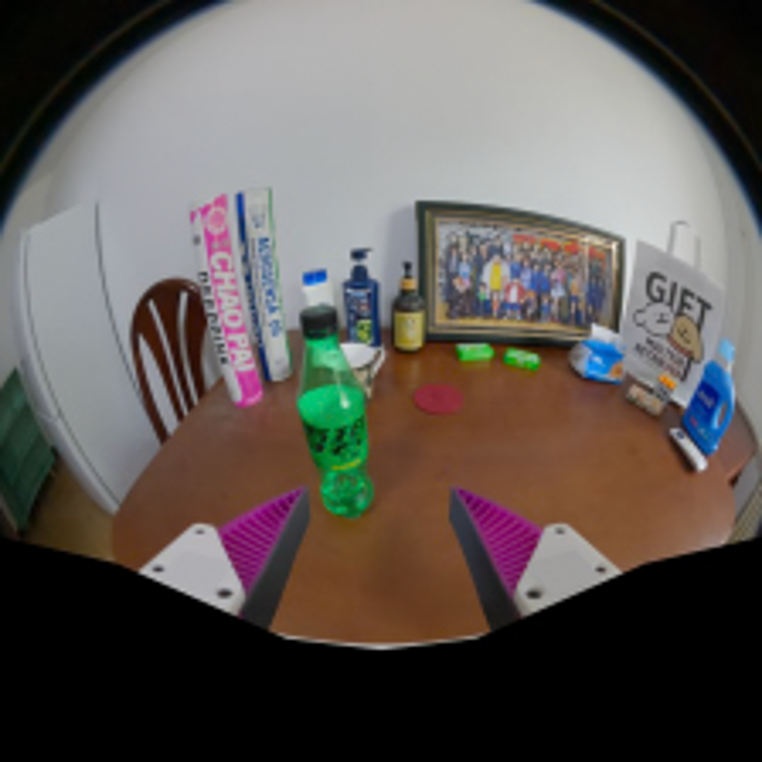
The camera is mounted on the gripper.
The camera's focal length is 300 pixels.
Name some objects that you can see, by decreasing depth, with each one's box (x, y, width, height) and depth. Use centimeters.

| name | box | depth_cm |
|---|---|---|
| brown wooden chair | [129, 279, 79, 163] | 70.2 |
| framed group photo | [415, 201, 211, 143] | 67.0 |
| small green box | [456, 344, 37, 17] | 65.8 |
| brown pump bottle | [391, 262, 34, 88] | 63.4 |
| small green box | [503, 347, 38, 24] | 62.6 |
| dark blue pump bottle | [344, 248, 37, 99] | 61.1 |
| blue wipes pack | [568, 327, 58, 57] | 55.0 |
| red round coaster | [415, 384, 48, 31] | 53.9 |
| shuttlecock tube | [190, 194, 72, 214] | 36.0 |
| green soda bottle | [296, 306, 78, 211] | 24.9 |

